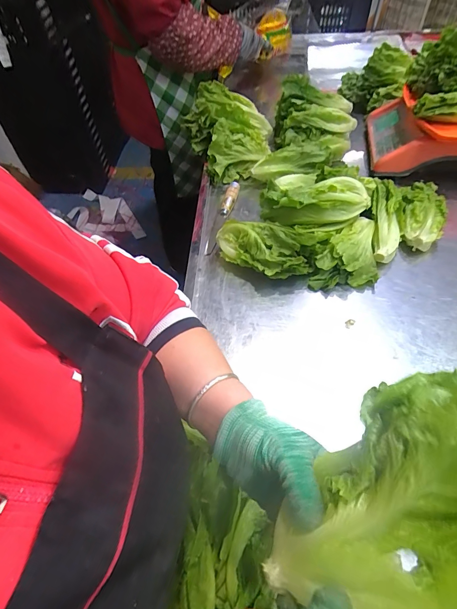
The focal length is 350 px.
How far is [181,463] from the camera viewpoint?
0.945 feet

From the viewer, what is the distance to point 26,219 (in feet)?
0.740

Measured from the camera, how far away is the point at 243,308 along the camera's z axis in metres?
0.590

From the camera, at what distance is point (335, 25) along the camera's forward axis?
4.246ft

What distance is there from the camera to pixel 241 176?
2.720ft

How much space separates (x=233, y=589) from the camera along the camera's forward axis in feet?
1.150

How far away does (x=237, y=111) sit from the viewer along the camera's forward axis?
2.620 ft

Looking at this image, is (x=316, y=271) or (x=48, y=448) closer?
(x=48, y=448)

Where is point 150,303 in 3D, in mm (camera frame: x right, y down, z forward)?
(-78, -1, 346)

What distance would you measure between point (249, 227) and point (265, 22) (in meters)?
0.834

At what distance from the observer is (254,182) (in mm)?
813

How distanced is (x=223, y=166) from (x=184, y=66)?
316 mm

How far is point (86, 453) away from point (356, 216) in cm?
61.5

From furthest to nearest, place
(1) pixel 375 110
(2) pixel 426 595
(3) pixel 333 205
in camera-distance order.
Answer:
1. (1) pixel 375 110
2. (3) pixel 333 205
3. (2) pixel 426 595

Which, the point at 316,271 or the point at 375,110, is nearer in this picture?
the point at 316,271

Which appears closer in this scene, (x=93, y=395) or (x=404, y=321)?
(x=93, y=395)

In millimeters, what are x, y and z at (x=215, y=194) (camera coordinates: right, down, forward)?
(-31, -265, 831)

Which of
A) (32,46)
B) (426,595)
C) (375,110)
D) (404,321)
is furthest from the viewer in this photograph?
(32,46)

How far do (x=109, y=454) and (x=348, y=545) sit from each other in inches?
6.12

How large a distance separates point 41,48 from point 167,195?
0.994m

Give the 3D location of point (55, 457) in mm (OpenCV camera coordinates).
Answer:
(-102, 91, 205)

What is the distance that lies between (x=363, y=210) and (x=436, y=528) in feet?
1.828

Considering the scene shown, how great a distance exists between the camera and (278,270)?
23.18 inches
